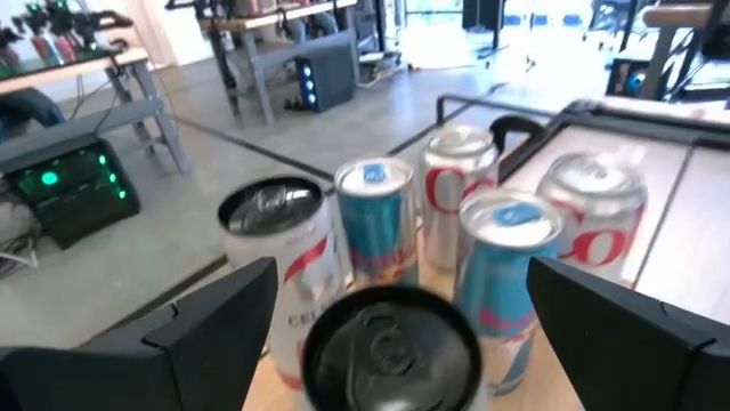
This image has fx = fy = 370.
Operator: To center the gripper on the Coke can @ x=591, y=186, go left or right?
Robot: right
Operator: gripper pushed 9 centimeters where it points... still short of the canned beverage @ x=373, y=180? Yes or no?
Robot: yes
Operator: distance left right from fingers to the canned beverage @ x=373, y=180 (centimeters)? Positive means right.
Robot: -0.8
Operator: What's the camera depth reading for the Coke can @ x=591, y=186 (centimeters)?
Robot: 22.7
